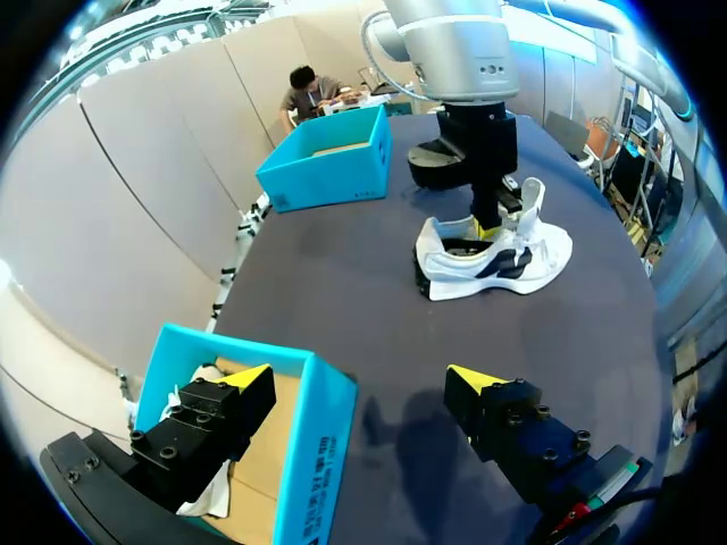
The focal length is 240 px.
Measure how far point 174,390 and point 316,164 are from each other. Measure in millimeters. Approx. 532 mm.
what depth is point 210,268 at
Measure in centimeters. Approx. 147.2 cm.
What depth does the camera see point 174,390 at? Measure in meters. Approx. 0.285 m.
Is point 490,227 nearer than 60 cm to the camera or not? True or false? True.
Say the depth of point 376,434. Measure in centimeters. Approx. 26.7 cm.
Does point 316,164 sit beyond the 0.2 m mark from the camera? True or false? True.
